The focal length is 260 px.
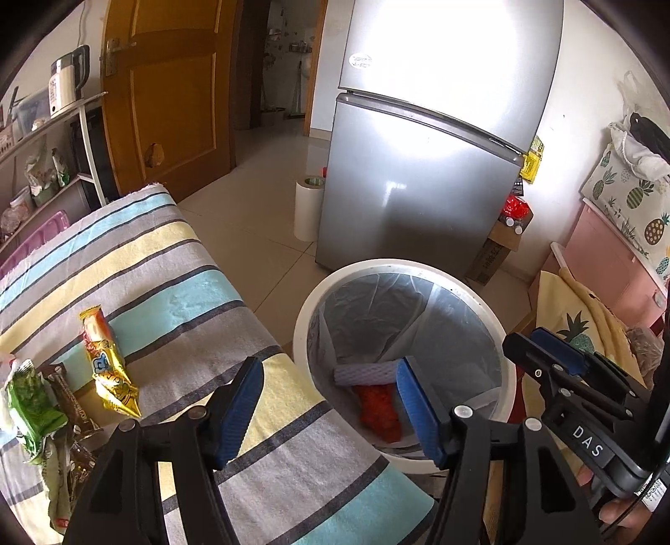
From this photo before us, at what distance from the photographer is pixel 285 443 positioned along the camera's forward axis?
0.130 metres

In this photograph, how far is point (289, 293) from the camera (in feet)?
2.837

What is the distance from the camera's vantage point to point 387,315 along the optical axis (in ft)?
1.201

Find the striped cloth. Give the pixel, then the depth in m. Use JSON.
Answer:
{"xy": [176, 268], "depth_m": 0.205}

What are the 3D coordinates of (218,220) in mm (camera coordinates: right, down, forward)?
(-538, -344, 1100)

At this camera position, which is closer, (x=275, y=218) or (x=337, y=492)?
(x=337, y=492)

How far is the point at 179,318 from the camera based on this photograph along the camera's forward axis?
0.565ft

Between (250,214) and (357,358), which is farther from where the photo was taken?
(250,214)

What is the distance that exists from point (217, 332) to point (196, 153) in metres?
1.407

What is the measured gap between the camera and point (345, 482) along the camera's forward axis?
0.386 ft

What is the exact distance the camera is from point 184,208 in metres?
1.139

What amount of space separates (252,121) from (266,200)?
5.990ft

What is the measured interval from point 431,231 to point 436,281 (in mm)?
392

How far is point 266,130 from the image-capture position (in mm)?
2293

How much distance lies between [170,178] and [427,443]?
144.5cm

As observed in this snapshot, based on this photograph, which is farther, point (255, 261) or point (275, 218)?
point (275, 218)

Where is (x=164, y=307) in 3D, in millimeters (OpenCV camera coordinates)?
(-135, 11, 177)

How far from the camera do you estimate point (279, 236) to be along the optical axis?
3.500 ft
